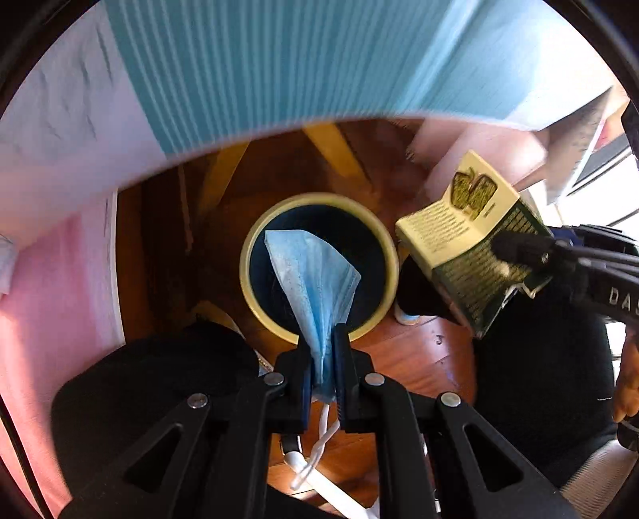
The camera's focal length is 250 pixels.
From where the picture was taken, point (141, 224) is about 17.4 inches away.
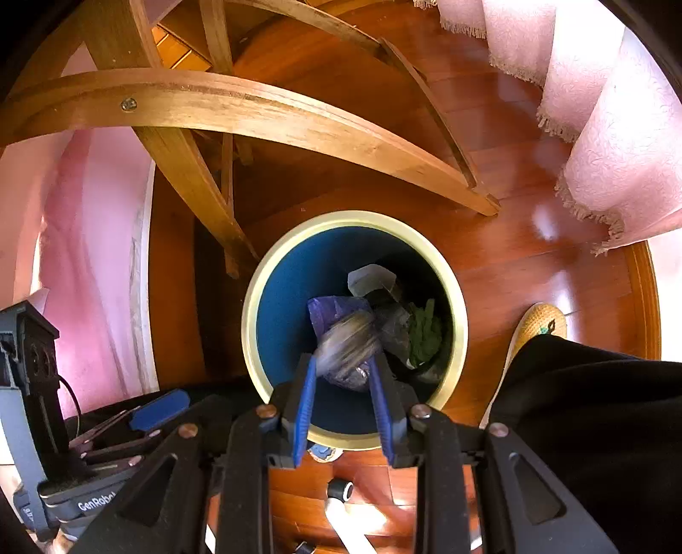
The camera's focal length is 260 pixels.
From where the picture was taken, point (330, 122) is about 6.2 inches away.
